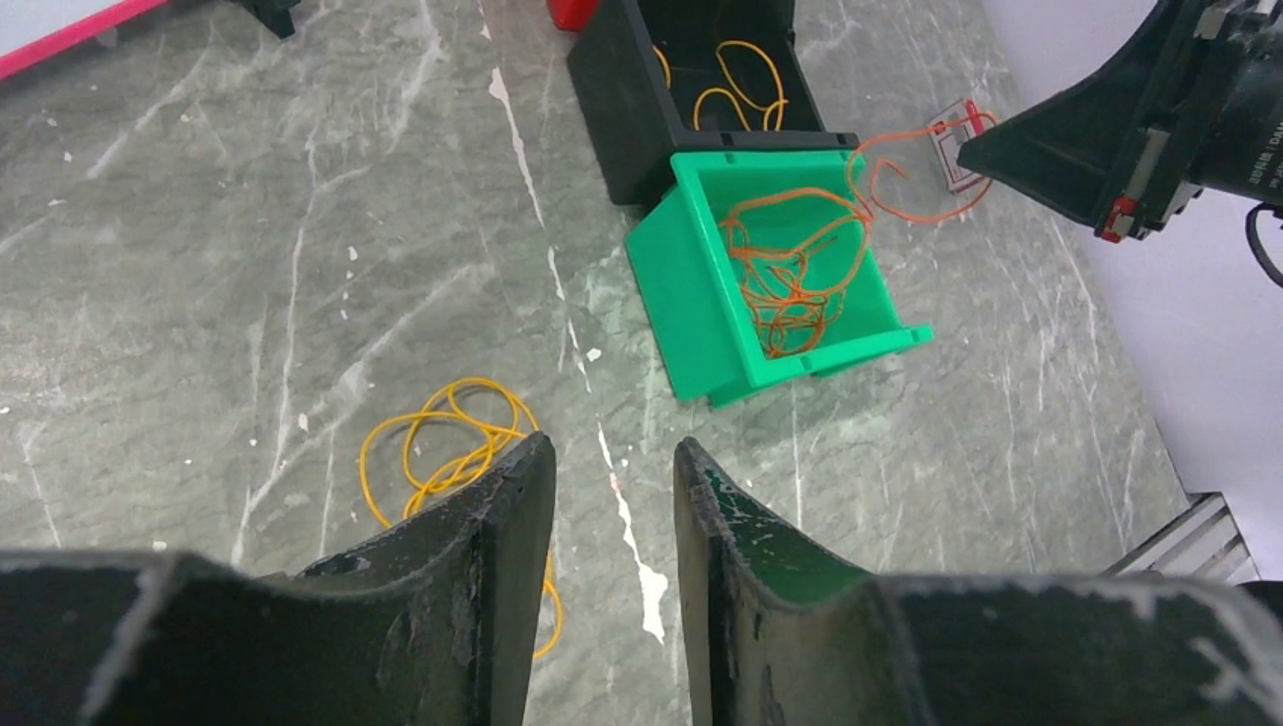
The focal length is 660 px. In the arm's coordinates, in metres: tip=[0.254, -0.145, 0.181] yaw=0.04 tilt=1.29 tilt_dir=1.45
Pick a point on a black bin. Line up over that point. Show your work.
Black bin: at (639, 114)
Spot straight below the gripper: (439, 523)
Offset right in the picture ≈ 0.063 m
Offset up in the picture ≈ 0.206 m
Picture right, in the arm's axes = (cos(yaw), sin(yaw)) = (cos(0.04), sin(0.04)) = (0.999, 0.040)
Picture up, in the arm's axes = (-sin(yaw), cos(yaw)) = (-0.040, 0.999)
Move = offset right × picture right + offset up × picture up = 0.063 × (0.999, 0.040) + 0.206 × (-0.040, 0.999) = (0.055, 0.208) m
New position = tip + move = (0.254, -0.145) + (0.055, 0.208) = (0.309, 0.063) m
Distance to move = √(0.055² + 0.208²) = 0.215 m
Already lined up (within 0.02 m)? 0.215 ≥ 0.02, so no
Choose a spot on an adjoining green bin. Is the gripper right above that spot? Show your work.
Adjoining green bin: at (719, 366)
Spot straight below the gripper: (439, 523)
Offset right in the picture ≈ 0.117 m
Offset up in the picture ≈ 0.080 m
Picture right, in the arm's axes = (cos(yaw), sin(yaw)) = (cos(0.04), sin(0.04)) = (0.999, 0.040)
Picture up, in the arm's axes = (-sin(yaw), cos(yaw)) = (-0.040, 0.999)
Move = offset right × picture right + offset up × picture up = 0.117 × (0.999, 0.040) + 0.080 × (-0.040, 0.999) = (0.114, 0.085) m
New position = tip + move = (0.254, -0.145) + (0.114, 0.085) = (0.368, -0.060) m
Distance to move = √(0.114² + 0.085²) = 0.142 m
Lined up (within 0.02 m)? 0.142 ≥ 0.02, so no
